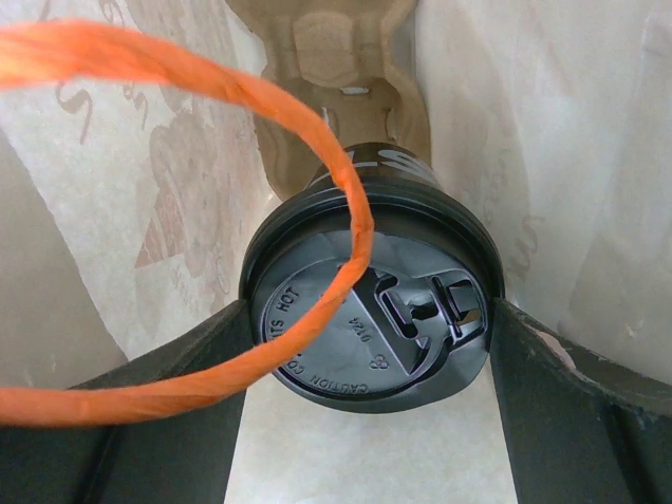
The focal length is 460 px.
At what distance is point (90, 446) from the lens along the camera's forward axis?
0.209 feet

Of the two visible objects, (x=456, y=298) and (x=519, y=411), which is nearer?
(x=519, y=411)

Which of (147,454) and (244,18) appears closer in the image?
(147,454)

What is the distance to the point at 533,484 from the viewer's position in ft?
0.33

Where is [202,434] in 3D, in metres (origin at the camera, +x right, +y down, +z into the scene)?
(-0.029, 0.040, 0.102)

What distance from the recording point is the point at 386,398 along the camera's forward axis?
0.15 m

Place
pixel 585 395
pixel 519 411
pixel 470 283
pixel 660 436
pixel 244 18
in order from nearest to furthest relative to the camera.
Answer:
pixel 660 436 → pixel 585 395 → pixel 519 411 → pixel 470 283 → pixel 244 18

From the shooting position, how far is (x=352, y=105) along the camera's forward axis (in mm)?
223

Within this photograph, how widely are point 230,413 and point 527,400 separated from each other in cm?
7.5

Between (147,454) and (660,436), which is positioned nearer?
(660,436)

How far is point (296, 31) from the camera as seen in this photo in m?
0.20

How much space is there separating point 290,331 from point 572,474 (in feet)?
0.28

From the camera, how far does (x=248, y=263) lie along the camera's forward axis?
0.471ft

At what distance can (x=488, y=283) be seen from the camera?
136 mm

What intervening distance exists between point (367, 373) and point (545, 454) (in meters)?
0.07

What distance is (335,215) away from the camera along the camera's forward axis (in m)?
0.13

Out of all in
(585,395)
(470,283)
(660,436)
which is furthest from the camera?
(470,283)

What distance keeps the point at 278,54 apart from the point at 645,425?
20.4 centimetres

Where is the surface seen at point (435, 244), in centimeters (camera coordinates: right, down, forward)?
(2.8, -0.2, 12.7)

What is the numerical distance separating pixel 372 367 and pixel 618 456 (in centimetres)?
9.1

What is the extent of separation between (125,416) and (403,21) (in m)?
0.19

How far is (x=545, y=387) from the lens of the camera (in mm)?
92

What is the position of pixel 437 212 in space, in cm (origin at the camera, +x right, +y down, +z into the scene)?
(3.0, -1.2, 13.3)
